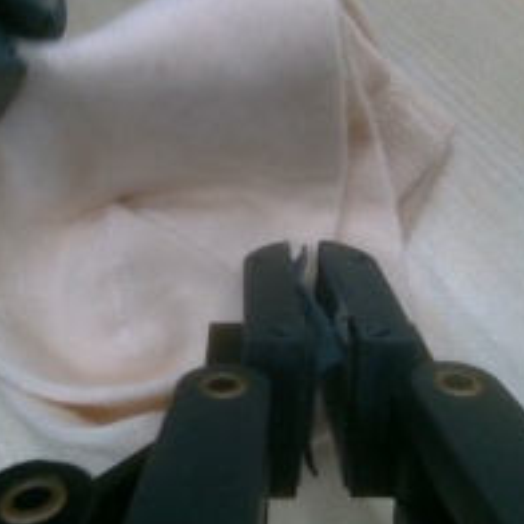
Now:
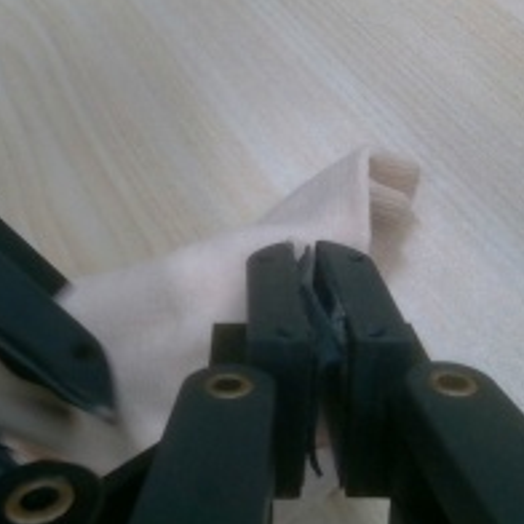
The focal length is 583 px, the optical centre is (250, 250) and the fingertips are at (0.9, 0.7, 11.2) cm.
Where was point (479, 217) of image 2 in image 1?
[510, 167]
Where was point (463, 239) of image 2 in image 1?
[494, 190]
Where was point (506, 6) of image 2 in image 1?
out of view
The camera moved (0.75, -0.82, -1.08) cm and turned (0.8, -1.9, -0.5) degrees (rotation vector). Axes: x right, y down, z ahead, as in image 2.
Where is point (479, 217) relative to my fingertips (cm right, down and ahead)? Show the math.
In image 1: (510, 167)
Lens distortion: small
With the camera's turn undone = (510, 167) rotated by (-0.8, 1.9, 0.5) degrees = (534, 176)
Disparity in x = 534 - 479 = 55 px
Pixels from centre = 534 - 250 = 284 px
Depth = (focal length · move right - pixels from centre · move ahead) / disparity = (583 · 0.75 - 284 · (-1.08)) / 55 = (437.25 - (-306.72)) / 55 = 743.97 / 55 = 13.5 cm
Right of the camera = (x - centre x) · depth / focal length = (479 - 250) · 13.5 / 583 = 5.3 cm
Down from the camera = (y - centre y) · depth / focal length = (217 - 250) · 13.5 / 583 = -0.8 cm
From the fingertips = (right, down, depth) - fingertips = (5.3, -0.8, 13.5) - (0.9, 0.7, 11.2) = (4.4, -1.5, 2.3) cm
Would the fingertips close on that exact spot? no
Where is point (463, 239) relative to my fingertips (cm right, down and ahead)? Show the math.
In image 1: (494, 190)
Lens distortion: small
With the camera's turn undone = (494, 190) rotated by (-0.8, 1.9, 0.5) degrees = (517, 200)
Disparity in x = 517 - 463 = 54 px
Pixels from centre = 517 - 250 = 267 px
Depth = (focal length · move right - pixels from centre · move ahead) / disparity = (583 · 0.75 - 267 · (-1.08)) / 54 = (437.25 - (-288.36)) / 54 = 725.61 / 54 = 13.4 cm
Right of the camera = (x - centre x) · depth / focal length = (463 - 250) · 13.4 / 583 = 4.9 cm
Down from the camera = (y - centre y) · depth / focal length = (239 - 250) · 13.4 / 583 = -0.3 cm
From the fingertips = (right, down, depth) - fingertips = (4.9, -0.3, 13.4) - (0.9, 0.7, 11.2) = (4.0, -1.0, 2.2) cm
Would the fingertips close on that exact spot? no
